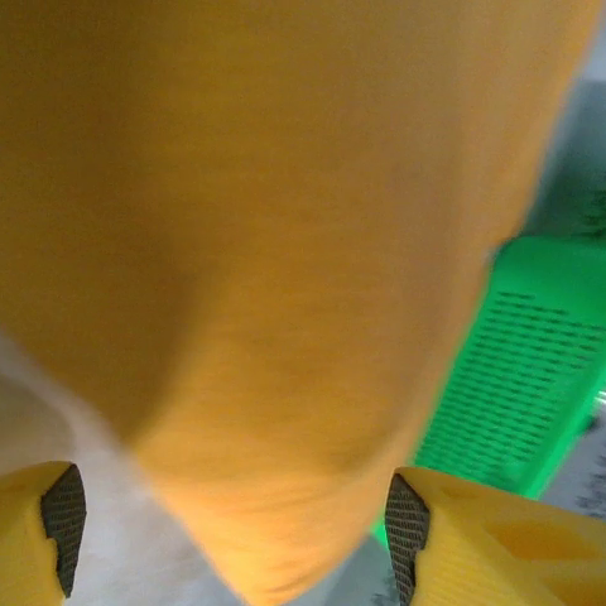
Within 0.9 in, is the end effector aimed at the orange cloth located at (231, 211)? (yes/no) no
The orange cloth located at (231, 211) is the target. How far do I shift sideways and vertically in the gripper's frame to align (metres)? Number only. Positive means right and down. (-0.001, -0.046)
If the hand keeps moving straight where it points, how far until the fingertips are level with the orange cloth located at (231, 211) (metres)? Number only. 0.026
